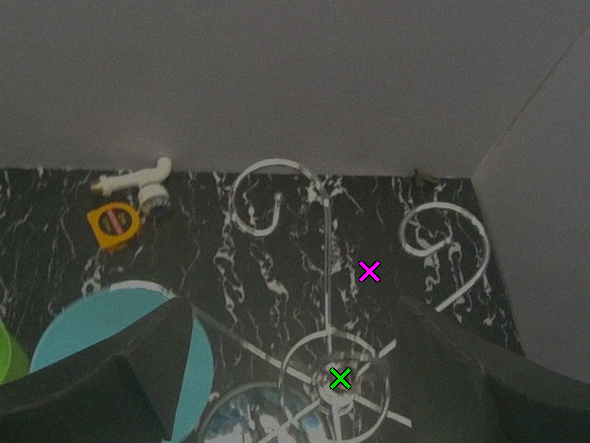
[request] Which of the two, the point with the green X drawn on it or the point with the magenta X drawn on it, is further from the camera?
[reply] The point with the magenta X drawn on it.
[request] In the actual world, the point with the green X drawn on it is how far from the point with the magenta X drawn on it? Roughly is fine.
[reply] 6 in.
